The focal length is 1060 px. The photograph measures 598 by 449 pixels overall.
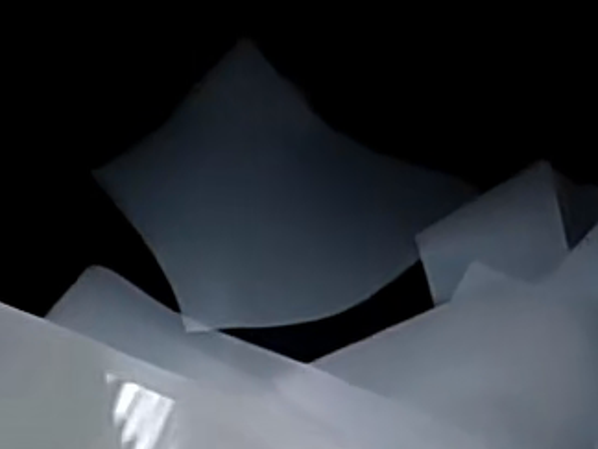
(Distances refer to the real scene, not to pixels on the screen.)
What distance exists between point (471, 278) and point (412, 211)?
8.6 centimetres

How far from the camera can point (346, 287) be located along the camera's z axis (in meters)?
0.910

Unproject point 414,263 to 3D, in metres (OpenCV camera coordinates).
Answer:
(0.100, 0.034, 0.922)

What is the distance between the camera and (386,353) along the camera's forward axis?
0.865 meters

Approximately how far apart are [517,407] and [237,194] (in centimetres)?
30.8

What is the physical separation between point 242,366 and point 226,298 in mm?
72

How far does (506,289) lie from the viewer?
90.0 cm

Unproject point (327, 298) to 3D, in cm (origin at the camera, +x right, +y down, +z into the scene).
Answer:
(2.4, 6.3, 90.3)

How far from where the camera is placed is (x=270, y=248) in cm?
92.4

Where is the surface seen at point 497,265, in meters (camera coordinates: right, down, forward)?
(0.170, 0.035, 0.915)

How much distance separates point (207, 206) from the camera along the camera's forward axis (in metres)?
0.938

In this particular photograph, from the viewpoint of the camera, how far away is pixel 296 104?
1045 mm

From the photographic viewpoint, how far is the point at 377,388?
2.766ft

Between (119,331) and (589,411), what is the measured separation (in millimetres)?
374

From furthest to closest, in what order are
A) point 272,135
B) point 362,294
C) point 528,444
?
point 272,135, point 362,294, point 528,444

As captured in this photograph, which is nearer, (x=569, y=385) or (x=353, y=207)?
(x=569, y=385)

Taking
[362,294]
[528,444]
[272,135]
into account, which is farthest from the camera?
[272,135]

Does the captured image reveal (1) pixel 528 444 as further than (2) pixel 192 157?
No

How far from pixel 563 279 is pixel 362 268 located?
17.0 cm

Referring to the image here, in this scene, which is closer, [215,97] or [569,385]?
[569,385]

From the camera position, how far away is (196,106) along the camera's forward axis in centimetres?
102.2

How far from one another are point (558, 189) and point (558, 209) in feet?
0.070

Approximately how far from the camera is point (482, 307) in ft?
2.918
